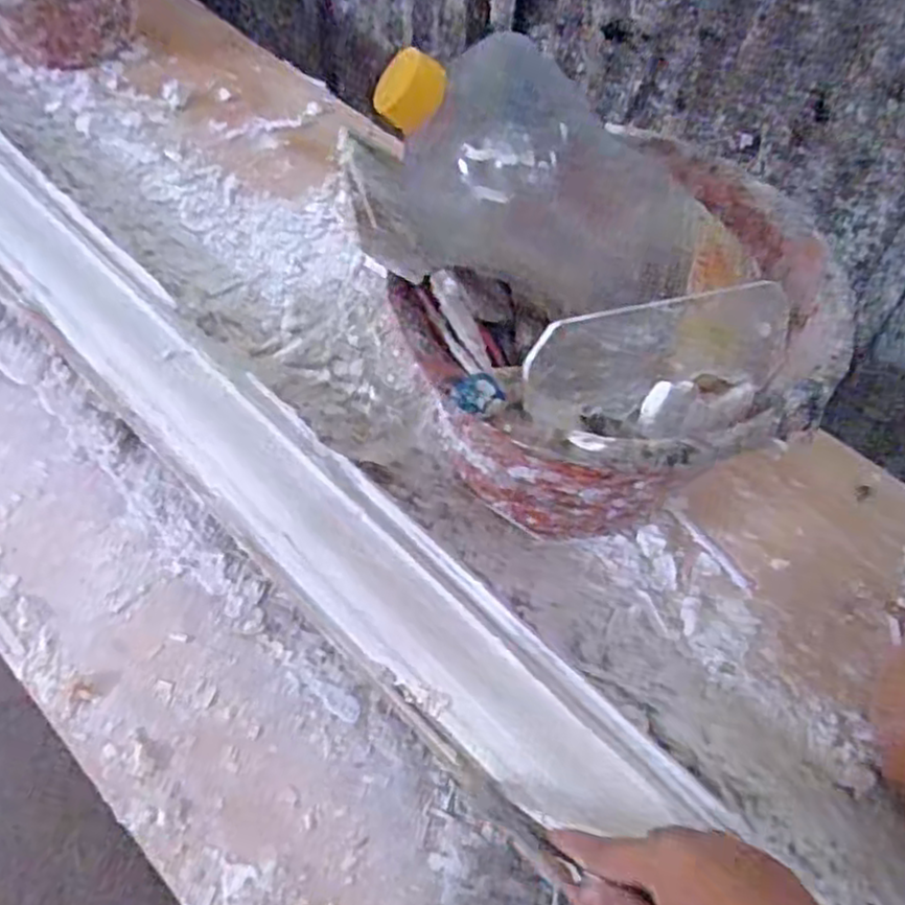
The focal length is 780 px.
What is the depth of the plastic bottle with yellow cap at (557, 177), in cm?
45.0
